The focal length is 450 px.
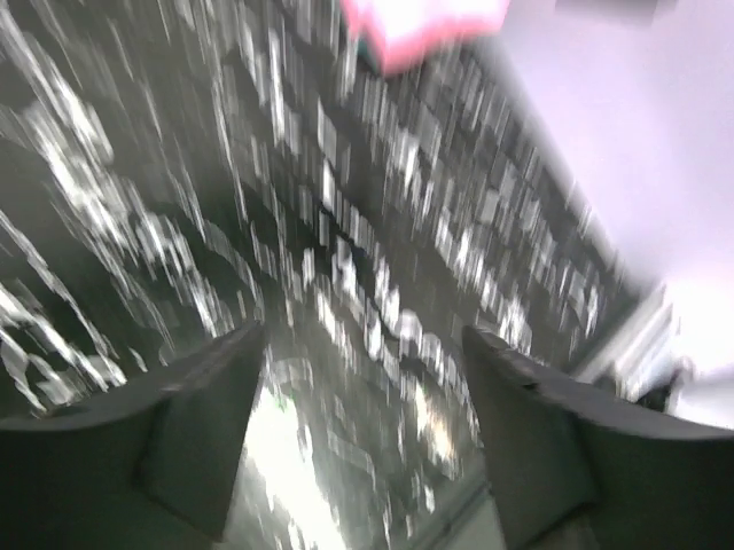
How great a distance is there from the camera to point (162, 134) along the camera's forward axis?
45.9 cm

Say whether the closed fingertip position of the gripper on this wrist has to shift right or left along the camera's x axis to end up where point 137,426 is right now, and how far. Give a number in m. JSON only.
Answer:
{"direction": "left", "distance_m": 0.033}

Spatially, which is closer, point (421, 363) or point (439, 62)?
point (421, 363)

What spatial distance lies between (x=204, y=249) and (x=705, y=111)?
656mm

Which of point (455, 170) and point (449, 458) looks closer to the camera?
point (449, 458)

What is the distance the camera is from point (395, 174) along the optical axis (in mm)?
580

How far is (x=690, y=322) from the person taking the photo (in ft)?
2.460

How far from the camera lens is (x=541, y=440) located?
0.273 feet

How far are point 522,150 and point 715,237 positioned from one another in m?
0.310

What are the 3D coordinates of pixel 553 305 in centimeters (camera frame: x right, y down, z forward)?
(26.8, 3.8, 64.7)

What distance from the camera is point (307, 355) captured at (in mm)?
468

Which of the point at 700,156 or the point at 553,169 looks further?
the point at 553,169

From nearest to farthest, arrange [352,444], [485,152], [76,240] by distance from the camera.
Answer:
1. [76,240]
2. [352,444]
3. [485,152]

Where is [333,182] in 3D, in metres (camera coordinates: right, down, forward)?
(-0.043, -0.116, 0.536)

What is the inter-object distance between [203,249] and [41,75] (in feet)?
0.730

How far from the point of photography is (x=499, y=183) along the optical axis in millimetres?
662

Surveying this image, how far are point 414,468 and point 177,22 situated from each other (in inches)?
22.24

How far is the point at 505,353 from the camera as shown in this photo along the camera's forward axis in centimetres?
11.4

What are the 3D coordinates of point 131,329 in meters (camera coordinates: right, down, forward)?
(-0.215, 0.045, 0.401)

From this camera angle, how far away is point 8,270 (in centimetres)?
37.2

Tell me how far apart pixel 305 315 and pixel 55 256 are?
0.234m

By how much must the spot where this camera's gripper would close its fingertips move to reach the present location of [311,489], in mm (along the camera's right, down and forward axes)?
(-54, 187, 285)

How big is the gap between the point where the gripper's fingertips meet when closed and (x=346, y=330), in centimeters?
34.8

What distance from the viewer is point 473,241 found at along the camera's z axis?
610mm

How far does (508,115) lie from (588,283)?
0.972ft

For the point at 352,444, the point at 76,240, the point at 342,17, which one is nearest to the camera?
the point at 76,240

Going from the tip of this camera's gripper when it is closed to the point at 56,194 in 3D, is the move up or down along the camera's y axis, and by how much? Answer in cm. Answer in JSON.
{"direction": "up", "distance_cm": 9.7}
